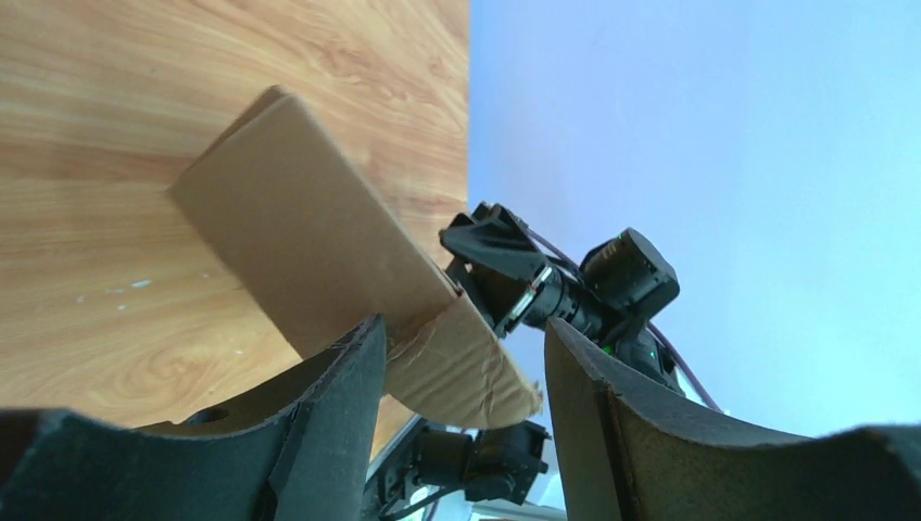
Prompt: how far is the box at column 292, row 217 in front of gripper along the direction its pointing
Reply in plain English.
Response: Approximately 1.9 centimetres.

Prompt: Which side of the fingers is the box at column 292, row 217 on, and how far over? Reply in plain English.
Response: Roughly 5.2 centimetres to the left.

